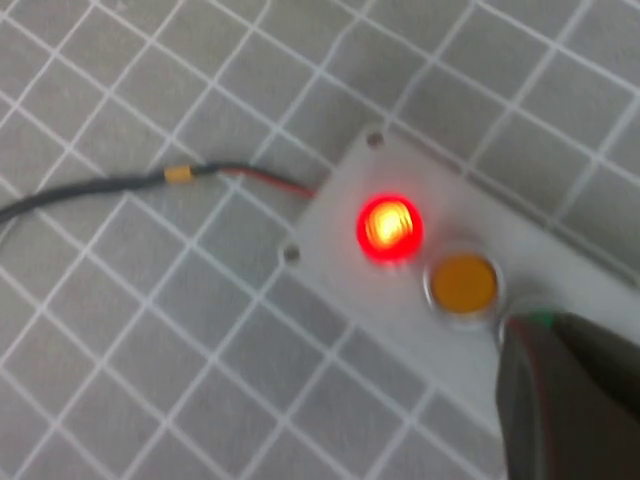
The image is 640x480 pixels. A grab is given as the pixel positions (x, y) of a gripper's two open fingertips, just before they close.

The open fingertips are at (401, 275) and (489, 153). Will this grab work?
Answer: No

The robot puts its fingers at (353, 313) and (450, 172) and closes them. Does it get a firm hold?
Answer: Yes

